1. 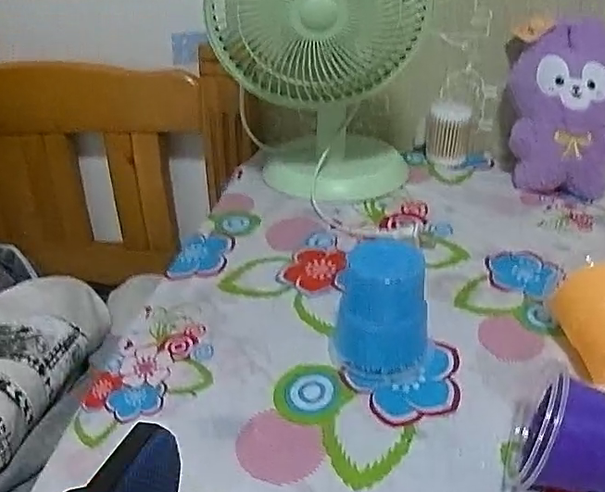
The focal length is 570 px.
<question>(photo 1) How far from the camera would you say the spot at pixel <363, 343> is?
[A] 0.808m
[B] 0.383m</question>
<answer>[B] 0.383m</answer>
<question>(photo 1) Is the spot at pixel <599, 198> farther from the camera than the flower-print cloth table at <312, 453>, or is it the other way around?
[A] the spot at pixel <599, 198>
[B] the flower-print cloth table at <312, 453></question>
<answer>[A] the spot at pixel <599, 198></answer>
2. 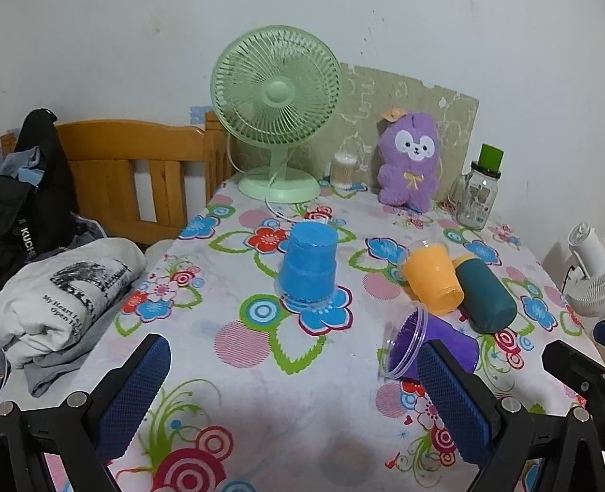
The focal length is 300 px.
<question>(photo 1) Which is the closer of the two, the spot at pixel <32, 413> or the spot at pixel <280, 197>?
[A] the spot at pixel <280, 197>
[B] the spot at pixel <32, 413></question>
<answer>[B] the spot at pixel <32, 413></answer>
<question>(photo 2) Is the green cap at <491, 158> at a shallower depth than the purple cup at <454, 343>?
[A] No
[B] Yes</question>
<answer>[A] No</answer>
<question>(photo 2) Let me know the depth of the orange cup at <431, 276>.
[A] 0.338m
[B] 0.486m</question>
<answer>[A] 0.338m</answer>
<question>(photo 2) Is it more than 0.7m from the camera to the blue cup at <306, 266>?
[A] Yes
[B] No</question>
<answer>[B] No</answer>
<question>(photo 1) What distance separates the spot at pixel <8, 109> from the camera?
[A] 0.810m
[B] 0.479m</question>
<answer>[A] 0.810m</answer>
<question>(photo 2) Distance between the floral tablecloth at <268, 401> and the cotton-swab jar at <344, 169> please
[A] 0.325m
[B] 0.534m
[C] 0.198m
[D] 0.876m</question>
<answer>[B] 0.534m</answer>
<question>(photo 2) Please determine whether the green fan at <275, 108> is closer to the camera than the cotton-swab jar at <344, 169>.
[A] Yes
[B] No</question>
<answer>[A] Yes</answer>
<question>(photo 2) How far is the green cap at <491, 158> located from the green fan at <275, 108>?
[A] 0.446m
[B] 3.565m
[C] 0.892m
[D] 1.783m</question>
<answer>[A] 0.446m</answer>
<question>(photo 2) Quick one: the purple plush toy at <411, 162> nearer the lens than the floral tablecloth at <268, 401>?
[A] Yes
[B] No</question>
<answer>[B] No</answer>
